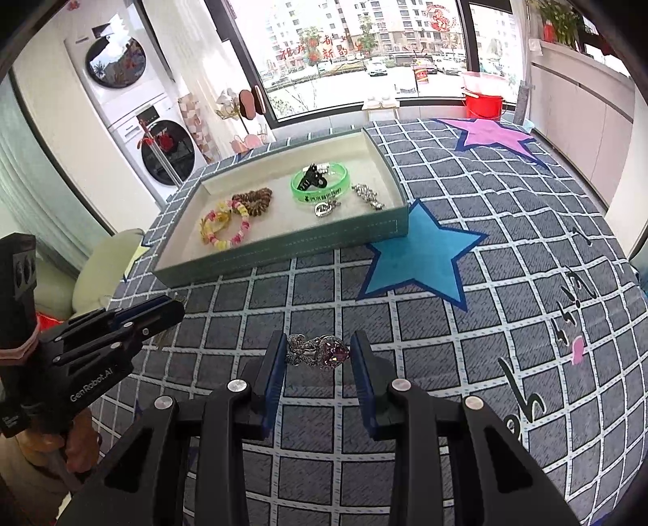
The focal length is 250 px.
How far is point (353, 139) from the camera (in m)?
0.33
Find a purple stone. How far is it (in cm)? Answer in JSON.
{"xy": [320, 352], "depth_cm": 12.6}
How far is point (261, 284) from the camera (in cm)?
23.7
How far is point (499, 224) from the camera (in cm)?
19.7
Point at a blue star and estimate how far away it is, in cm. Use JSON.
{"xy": [417, 259], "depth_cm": 20.4}
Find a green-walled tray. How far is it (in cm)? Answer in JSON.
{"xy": [284, 247], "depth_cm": 22.9}
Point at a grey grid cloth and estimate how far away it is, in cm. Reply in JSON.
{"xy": [466, 364], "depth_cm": 14.0}
